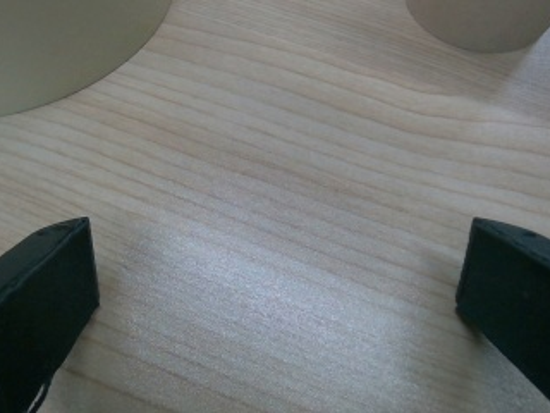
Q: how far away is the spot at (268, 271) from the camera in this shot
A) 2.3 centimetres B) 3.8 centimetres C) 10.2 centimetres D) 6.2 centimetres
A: C)
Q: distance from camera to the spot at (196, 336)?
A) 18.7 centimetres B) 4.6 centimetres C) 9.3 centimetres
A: C)
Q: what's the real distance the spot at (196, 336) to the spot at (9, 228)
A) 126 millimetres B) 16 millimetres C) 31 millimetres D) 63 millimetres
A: D)
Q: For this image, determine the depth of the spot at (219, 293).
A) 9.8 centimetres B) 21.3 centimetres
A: A)
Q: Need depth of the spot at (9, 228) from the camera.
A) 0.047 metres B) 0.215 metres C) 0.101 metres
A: C)
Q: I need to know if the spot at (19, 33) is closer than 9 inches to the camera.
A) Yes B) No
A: A)
